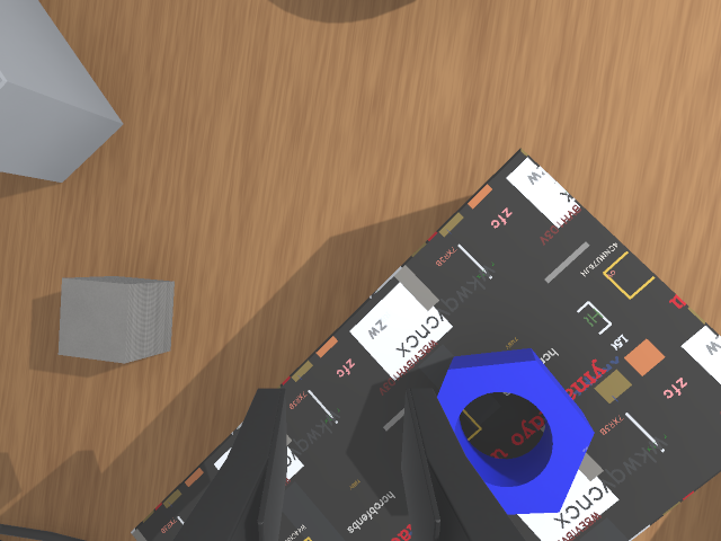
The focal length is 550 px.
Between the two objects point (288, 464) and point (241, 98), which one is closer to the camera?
point (288, 464)

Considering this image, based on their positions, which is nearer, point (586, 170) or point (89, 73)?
point (586, 170)

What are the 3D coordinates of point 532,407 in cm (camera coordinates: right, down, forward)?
(5.0, 4.0, 15.8)

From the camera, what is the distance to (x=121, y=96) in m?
0.273

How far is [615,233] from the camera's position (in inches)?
8.60

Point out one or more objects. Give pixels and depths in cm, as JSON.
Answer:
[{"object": "box", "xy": [492, 301], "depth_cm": 16.0}, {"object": "cube", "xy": [115, 318], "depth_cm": 23.6}, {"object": "nut", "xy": [553, 452], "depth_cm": 13.7}]

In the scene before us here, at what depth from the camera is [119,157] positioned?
27.3cm

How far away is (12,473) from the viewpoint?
0.292 m

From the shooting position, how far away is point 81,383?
281mm

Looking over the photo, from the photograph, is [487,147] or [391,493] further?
[487,147]

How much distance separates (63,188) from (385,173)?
170 mm

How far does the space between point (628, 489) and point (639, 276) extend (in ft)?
0.195

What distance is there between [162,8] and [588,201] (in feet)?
0.717

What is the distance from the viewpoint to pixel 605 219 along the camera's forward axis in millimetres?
219

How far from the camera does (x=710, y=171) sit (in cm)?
21.0

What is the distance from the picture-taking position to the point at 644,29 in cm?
21.5

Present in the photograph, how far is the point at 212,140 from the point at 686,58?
20.4cm

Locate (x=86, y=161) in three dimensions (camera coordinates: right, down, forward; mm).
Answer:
(-140, -55, 278)
